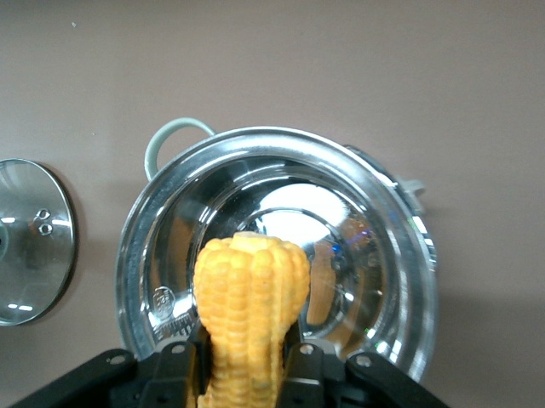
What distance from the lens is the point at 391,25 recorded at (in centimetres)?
34.7

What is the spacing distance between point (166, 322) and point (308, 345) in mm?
197

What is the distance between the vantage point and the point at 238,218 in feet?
1.084

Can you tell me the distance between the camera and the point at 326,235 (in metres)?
0.331

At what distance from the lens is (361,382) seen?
102 millimetres

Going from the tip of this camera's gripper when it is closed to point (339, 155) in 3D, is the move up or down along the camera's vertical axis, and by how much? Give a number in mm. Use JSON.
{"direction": "up", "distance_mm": 93}

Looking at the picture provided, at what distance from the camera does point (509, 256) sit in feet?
0.996

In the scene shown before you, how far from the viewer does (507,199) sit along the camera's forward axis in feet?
1.006

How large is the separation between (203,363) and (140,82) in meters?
0.410

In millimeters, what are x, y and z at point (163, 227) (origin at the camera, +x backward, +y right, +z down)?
(-274, -93, 18)

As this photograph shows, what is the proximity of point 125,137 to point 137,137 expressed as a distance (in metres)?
0.019

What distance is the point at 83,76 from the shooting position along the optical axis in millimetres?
462

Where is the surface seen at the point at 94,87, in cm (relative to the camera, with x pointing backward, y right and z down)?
(-45.6, -25.2, -16.4)

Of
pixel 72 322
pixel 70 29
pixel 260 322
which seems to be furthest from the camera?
pixel 70 29

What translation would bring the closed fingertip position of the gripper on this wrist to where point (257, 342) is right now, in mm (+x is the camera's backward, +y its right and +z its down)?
(39, 4, -8)

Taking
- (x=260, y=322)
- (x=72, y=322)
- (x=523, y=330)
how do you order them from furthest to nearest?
(x=72, y=322) > (x=523, y=330) > (x=260, y=322)

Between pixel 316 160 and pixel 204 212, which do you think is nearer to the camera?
pixel 316 160

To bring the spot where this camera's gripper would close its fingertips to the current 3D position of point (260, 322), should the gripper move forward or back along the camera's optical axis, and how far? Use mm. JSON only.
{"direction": "back", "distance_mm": 39}

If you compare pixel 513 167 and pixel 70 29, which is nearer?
pixel 513 167

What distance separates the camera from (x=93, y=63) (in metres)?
0.459

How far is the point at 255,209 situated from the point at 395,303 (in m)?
0.165

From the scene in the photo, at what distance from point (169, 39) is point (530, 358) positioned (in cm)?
52.5

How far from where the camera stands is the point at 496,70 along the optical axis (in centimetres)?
31.6

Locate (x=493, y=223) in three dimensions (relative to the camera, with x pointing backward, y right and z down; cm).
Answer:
(-30.9, 20.7, 1.8)

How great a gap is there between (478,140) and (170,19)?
1.293 ft

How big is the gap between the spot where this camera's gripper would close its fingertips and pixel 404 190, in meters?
0.130

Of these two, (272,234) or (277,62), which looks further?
(277,62)
